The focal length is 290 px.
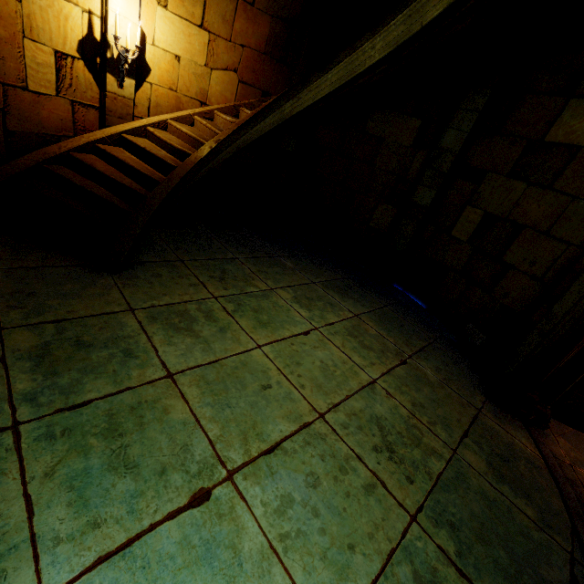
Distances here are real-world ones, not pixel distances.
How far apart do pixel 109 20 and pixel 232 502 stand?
689cm

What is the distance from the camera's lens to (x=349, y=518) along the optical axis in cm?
229

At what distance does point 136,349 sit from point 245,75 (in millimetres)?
6214

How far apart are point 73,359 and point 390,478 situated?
3125 mm

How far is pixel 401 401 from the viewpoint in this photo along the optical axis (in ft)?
12.1

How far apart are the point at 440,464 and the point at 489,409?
5.54ft

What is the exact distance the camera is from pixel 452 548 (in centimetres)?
235

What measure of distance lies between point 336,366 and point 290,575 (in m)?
2.22

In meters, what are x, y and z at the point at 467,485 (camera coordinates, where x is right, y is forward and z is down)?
(1.75, 2.91, 1.93)

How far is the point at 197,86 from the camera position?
6.07 metres

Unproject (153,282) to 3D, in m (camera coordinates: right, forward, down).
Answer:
(-1.95, 4.11, -0.13)

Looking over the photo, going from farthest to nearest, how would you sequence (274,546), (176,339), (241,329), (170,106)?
(170,106) > (241,329) > (176,339) > (274,546)

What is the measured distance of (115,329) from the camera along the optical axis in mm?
3150

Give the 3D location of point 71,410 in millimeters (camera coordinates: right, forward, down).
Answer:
(-1741, 2307, 933)

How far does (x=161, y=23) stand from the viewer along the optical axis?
525cm

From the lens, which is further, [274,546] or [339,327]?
[339,327]

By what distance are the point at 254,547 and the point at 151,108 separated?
7.10 metres

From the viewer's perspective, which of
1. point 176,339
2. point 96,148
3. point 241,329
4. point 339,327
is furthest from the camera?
point 96,148

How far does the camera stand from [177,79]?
584cm

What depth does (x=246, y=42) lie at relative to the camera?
5984 millimetres

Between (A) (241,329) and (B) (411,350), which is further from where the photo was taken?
(B) (411,350)

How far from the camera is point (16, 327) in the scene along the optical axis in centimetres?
278

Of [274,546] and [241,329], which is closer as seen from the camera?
[274,546]
